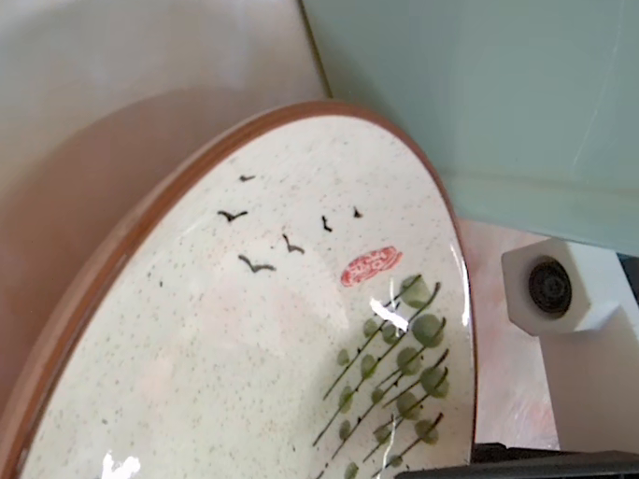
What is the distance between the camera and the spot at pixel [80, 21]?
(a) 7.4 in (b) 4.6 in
b
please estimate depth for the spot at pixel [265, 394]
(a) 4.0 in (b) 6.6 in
b
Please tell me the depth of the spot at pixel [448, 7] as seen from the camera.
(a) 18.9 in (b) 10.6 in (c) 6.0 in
c
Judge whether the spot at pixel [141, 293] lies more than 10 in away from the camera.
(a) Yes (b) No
b
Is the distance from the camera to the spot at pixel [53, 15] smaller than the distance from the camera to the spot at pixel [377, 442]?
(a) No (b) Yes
b
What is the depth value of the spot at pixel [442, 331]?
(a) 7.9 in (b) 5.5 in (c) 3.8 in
a
